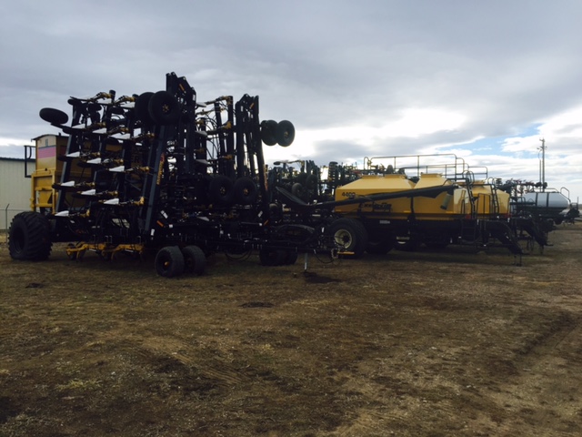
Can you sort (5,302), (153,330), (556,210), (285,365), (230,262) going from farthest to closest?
(556,210)
(230,262)
(5,302)
(153,330)
(285,365)

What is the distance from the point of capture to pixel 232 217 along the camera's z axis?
12.2 m

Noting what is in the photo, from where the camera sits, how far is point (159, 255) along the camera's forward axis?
10.4 metres

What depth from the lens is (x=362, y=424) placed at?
367 centimetres

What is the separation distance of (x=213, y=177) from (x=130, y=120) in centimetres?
259

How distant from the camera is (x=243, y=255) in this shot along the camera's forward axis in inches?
531

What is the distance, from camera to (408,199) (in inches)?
599

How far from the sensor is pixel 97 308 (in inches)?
289

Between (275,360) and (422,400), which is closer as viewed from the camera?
(422,400)

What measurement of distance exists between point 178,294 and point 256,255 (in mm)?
6243

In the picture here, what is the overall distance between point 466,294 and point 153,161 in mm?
7033

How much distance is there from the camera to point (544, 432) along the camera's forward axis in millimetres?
3602

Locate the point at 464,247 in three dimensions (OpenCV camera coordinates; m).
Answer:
(6.67, 1.10, 19.06)

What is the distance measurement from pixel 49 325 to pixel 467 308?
595 centimetres

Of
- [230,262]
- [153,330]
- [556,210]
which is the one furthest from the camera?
[556,210]

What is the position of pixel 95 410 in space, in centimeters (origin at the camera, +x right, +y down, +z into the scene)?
(-151, 149, 384)

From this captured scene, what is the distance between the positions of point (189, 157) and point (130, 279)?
11.1 ft

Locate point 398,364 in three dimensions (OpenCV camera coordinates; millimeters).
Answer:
(1085, 1469, 4980)

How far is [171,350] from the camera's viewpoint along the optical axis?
530cm

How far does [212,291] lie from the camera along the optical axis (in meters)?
8.80

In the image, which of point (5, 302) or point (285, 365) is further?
point (5, 302)

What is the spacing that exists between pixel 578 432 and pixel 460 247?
16.3m

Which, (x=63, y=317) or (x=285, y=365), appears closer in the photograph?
(x=285, y=365)
